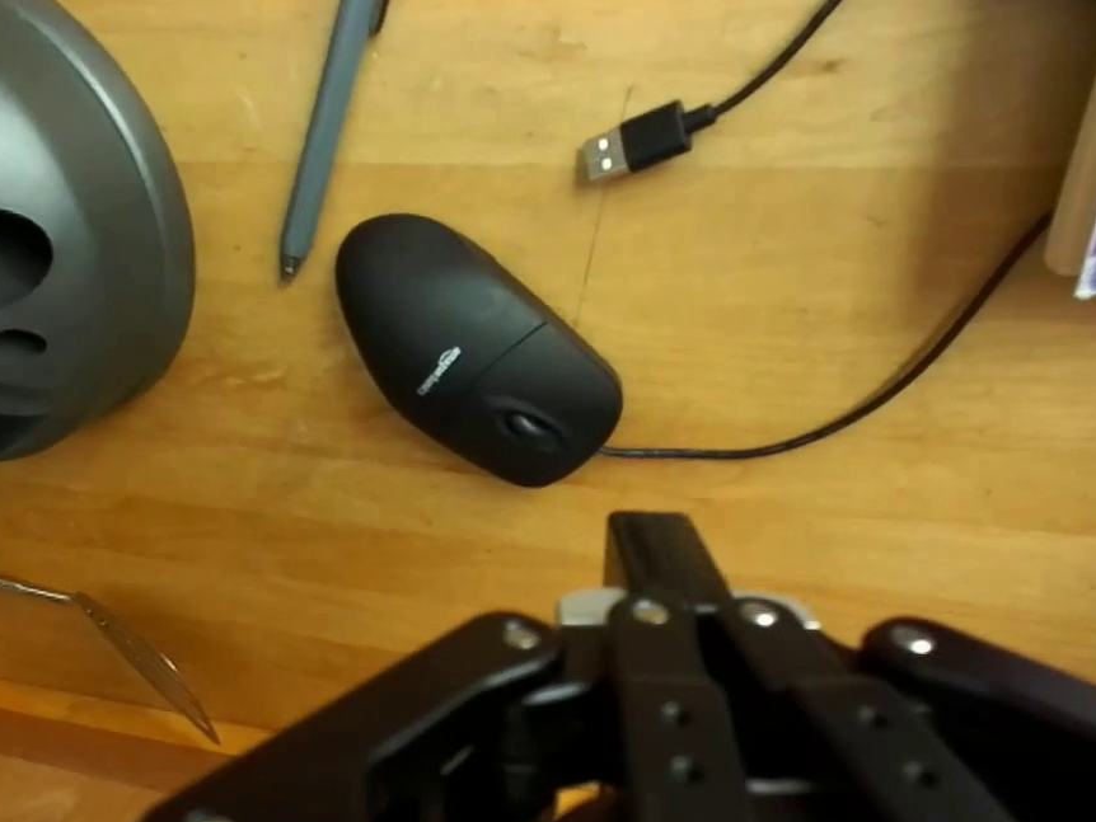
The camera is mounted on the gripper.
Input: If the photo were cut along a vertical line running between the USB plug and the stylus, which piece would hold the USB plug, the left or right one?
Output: right
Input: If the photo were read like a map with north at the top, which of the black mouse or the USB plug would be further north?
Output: the USB plug
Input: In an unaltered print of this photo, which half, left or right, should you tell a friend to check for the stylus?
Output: left
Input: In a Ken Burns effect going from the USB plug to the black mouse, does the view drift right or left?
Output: left
